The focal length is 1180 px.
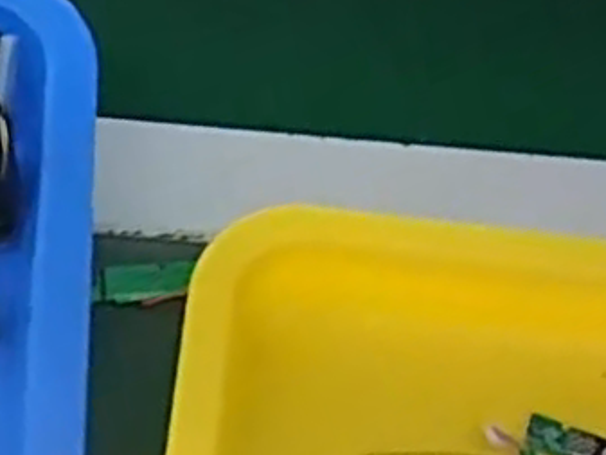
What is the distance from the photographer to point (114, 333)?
387 millimetres

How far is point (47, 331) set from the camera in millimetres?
345

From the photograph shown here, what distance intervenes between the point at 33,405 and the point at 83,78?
0.389 feet

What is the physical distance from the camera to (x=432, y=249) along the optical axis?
0.381 m

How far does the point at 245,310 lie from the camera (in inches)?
14.45

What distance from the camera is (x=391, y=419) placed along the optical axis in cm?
37.7

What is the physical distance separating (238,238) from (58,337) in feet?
0.210

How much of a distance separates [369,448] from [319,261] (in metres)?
0.061

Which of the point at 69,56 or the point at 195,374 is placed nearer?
the point at 195,374

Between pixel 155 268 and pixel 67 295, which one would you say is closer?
pixel 67 295

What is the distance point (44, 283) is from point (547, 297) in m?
0.162

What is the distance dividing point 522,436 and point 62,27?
0.671 feet

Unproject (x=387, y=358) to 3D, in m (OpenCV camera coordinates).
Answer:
(0.027, 0.042, 0.378)

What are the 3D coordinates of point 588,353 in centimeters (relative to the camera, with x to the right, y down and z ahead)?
(9.3, 4.1, 39.2)

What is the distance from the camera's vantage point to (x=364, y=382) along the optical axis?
0.377 meters

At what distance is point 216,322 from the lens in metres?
0.362

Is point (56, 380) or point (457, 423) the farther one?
point (457, 423)

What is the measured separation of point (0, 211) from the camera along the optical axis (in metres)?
0.385

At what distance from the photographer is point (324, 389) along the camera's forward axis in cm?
37.5

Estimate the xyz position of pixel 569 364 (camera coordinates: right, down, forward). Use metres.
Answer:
(0.086, 0.044, 0.387)
